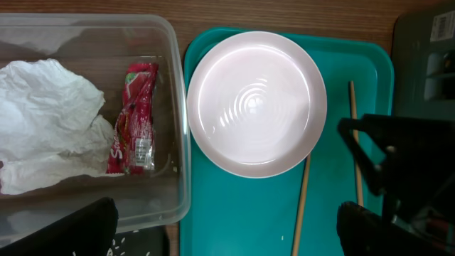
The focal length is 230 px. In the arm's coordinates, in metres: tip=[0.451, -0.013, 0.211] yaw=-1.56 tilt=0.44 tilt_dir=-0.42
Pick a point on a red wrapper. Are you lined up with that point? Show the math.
Red wrapper: at (130, 161)
Spot straight below the gripper: (195, 145)
Gap right in the image ≈ -0.076 m
Gap up in the image ≈ -0.014 m
Image right, in the arm's axes = (cos(yaw), sin(yaw)) = (cos(-1.56), sin(-1.56)) = (0.011, -1.000)
Image up, in the arm's axes = (-sin(yaw), cos(yaw)) = (1.000, 0.011)
Move = gap right × image right + gap up × image up = -0.076 × (0.011, -1.000) + (-0.014) × (1.000, 0.011) = (-0.015, 0.076) m
New position = tip + move = (0.451, -0.013) + (-0.015, 0.076) = (0.436, 0.063) m
Length of the move = √((-0.015)² + 0.076²) = 0.077 m
Lined up (within 0.02 m)? 0.077 ≥ 0.02, so no
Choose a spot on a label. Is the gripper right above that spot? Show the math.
Label: at (443, 27)
Spot straight below the gripper: (195, 145)
Gap right in the image ≈ 0.305 m
Gap up in the image ≈ 0.153 m
Image right, in the arm's axes = (cos(yaw), sin(yaw)) = (cos(-1.56), sin(-1.56)) = (0.011, -1.000)
Image up, in the arm's axes = (-sin(yaw), cos(yaw)) = (1.000, 0.011)
Move = gap right × image right + gap up × image up = 0.305 × (0.011, -1.000) + 0.153 × (1.000, 0.011) = (0.156, -0.303) m
New position = tip + move = (0.451, -0.013) + (0.156, -0.303) = (0.607, -0.316) m
Length of the move = √(0.156² + (-0.303)²) = 0.341 m
Lined up (within 0.02 m)? 0.341 ≥ 0.02, so no
